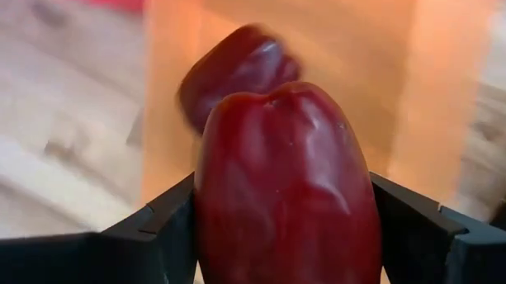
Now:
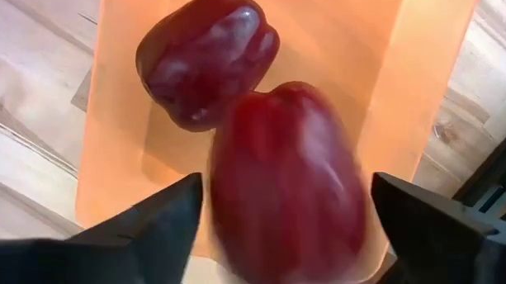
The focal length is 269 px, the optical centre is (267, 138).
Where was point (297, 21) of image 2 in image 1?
[317, 43]
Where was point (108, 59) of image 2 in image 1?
[152, 101]
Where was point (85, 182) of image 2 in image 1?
hidden
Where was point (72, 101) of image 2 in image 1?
[126, 143]
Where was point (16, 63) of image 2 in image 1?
[81, 116]
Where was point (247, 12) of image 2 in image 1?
[269, 47]
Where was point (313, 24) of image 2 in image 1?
[333, 43]
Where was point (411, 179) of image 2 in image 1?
[456, 182]
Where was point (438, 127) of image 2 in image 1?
[479, 125]
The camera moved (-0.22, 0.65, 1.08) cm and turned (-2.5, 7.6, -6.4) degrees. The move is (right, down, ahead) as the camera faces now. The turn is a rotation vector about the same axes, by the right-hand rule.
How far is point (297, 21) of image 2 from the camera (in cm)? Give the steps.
Match in image 1: (317, 43)
Lens distortion: small
Corrected for the turn = (317, 43) rotated by (2.5, -7.6, 6.4) degrees = (292, 36)
Disparity in y = 36 - 21 = 15 px
Pixels from centre = 36 - 138 = -102 px
Depth = (focal length * move down - pixels from centre * move ahead) / disparity = (269 * 0.65 - (-102) * 1.08) / 15 = (174.85 - (-110.16)) / 15 = 285.01 / 15 = 19.0 cm
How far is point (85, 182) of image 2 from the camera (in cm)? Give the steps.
Match in image 1: hidden, so can't triangulate
Estimated depth: about 21.6 cm
